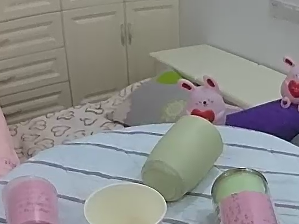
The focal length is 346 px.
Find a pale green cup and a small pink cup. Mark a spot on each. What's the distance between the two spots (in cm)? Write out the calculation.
Pale green cup: pixel (184, 158), depth ~ 41.6 cm
Small pink cup: pixel (33, 211), depth ~ 33.4 cm
Gap across the image ~ 16.7 cm
Depth gap = 41.6 - 33.4 = 8.2 cm
Total distance = sqrt(gap across the image**2 + depth gap**2) = sqrt(16.7**2 + 8.2**2) = 18.6 cm
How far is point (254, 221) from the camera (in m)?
0.302
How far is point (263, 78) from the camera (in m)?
1.518
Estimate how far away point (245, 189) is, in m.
0.352
